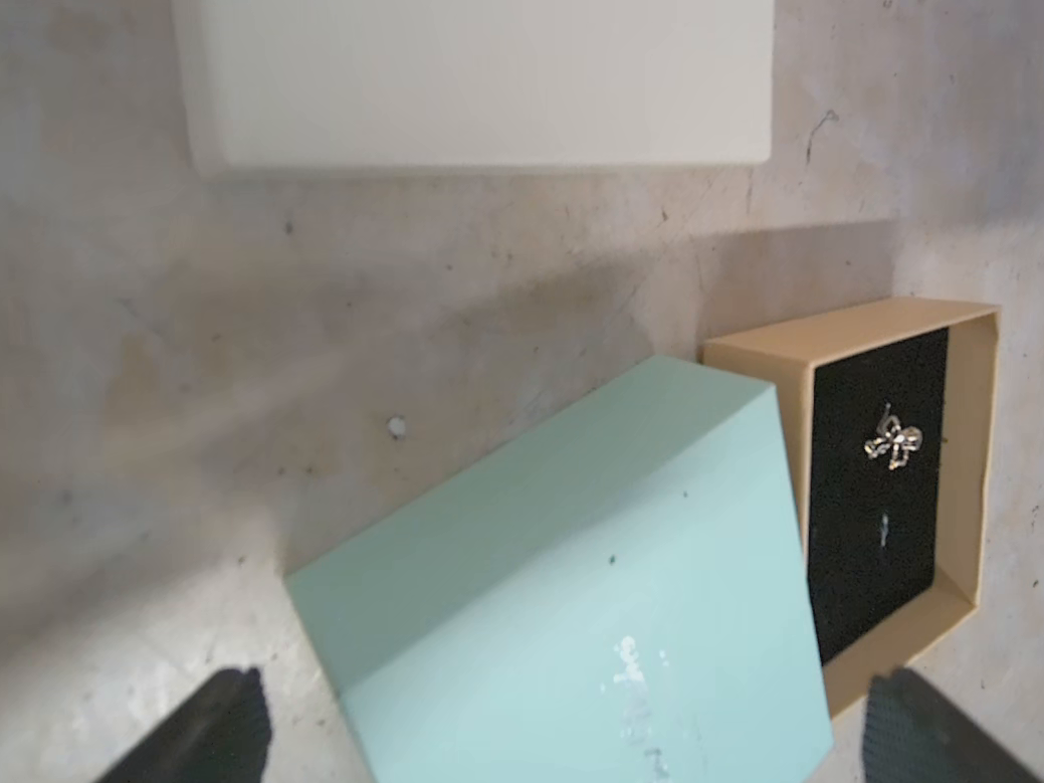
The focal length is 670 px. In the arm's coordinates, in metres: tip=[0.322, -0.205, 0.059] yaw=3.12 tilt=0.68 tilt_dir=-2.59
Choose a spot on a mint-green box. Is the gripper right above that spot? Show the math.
Mint-green box: pixel (561, 610)
Spot straight below the gripper: (513, 657)
Offset right in the picture ≈ 0.009 m
Offset up in the picture ≈ 0.005 m
Picture right, in the arm's axes = (cos(yaw), sin(yaw)) = (cos(3.12), sin(3.12)) = (-1.000, 0.022)
Picture up, in the arm's axes = (-sin(yaw), cos(yaw)) = (-0.022, -1.000)
Move = offset right × picture right + offset up × picture up = 0.009 × (-1.000, 0.022) + 0.005 × (-0.022, -1.000) = (-0.009, -0.005) m
New position = tip + move = (0.322, -0.205) + (-0.009, -0.005) = (0.313, -0.210) m
Length of the move = √((-0.009)² + (-0.005)²) = 0.010 m
Lined up (within 0.02 m)? 0.010 < 0.02, so yes
